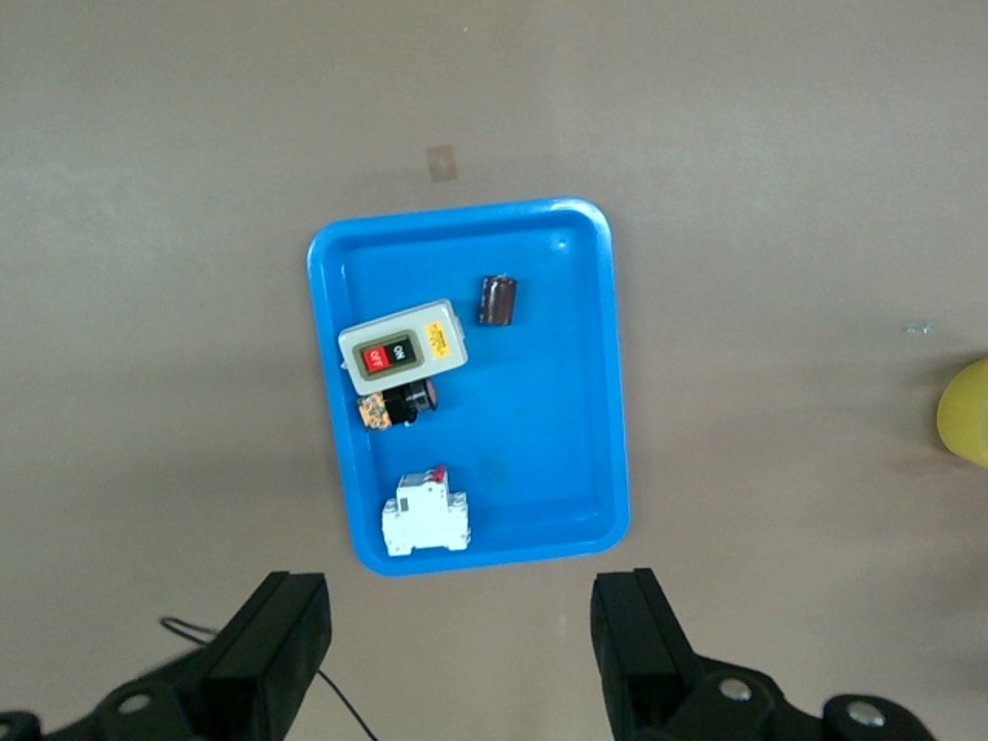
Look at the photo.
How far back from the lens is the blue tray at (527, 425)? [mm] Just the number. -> 577
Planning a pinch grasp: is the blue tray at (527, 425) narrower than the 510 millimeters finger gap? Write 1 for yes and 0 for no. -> 1
